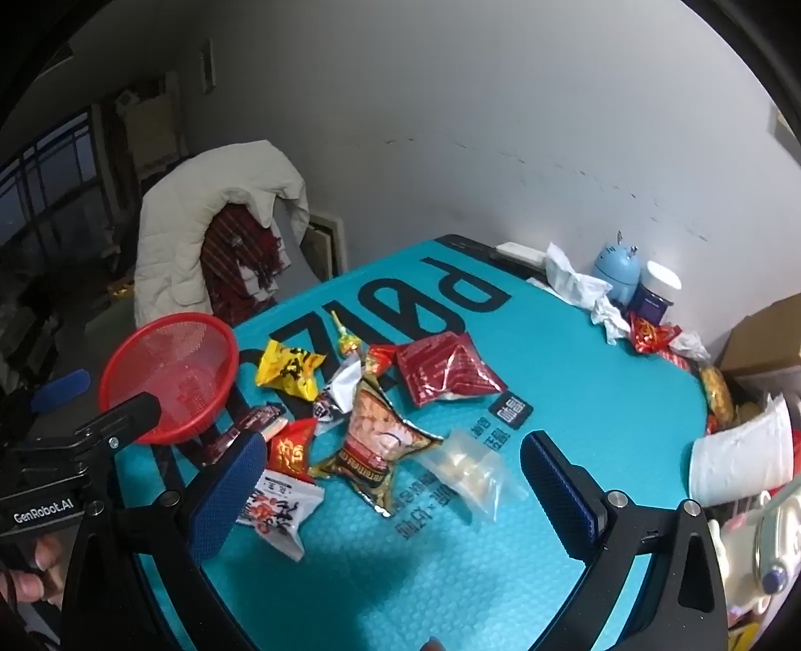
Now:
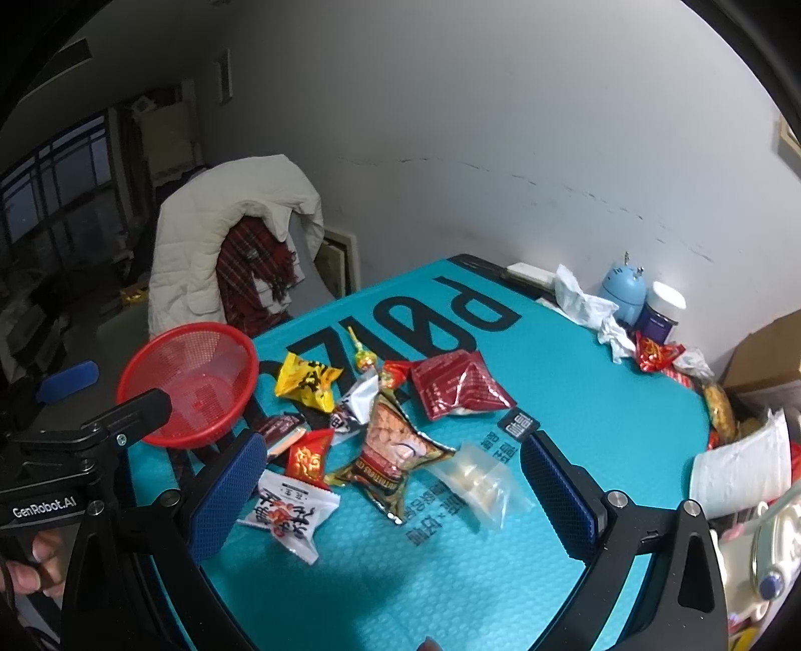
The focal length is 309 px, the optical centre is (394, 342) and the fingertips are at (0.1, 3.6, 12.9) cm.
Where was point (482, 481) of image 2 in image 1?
[473, 471]
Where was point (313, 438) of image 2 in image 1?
[295, 428]
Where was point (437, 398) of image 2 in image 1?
[424, 383]
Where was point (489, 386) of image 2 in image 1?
[478, 369]
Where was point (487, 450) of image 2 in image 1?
[478, 437]
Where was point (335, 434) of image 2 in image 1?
[319, 424]
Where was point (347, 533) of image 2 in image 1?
[333, 527]
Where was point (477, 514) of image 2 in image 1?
[468, 505]
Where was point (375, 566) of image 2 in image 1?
[363, 562]
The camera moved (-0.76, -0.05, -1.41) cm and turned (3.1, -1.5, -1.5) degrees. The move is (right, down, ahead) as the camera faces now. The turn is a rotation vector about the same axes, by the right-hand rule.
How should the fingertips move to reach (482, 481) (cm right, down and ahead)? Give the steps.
In image 1: (473, 471)
Lens distortion: too large to triangulate
Depth ≈ 21.7 cm
Right of the camera ≈ 6.8 cm
Down from the camera ≈ 10.9 cm
From the fingertips = (right, down, depth) − fingertips = (6.8, 10.9, 21.7) − (0.1, 3.6, 12.9) = (6.7, 7.3, 8.8) cm
Between the fingers? no
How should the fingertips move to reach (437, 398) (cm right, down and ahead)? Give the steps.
In image 1: (424, 383)
Lens distortion: small
With the camera's turn undone = (424, 383) rotated by (-3.1, 1.5, 1.5) degrees = (431, 401)
Parallax in x = 431 − 437 = -6 px, too small to triangulate
Depth ≈ 28.5 cm
Right of the camera ≈ 4.1 cm
Down from the camera ≈ 5.3 cm
From the fingertips = (right, down, depth) − fingertips = (4.1, 5.3, 28.5) − (0.1, 3.6, 12.9) = (4.0, 1.7, 15.6) cm
Between the fingers? no
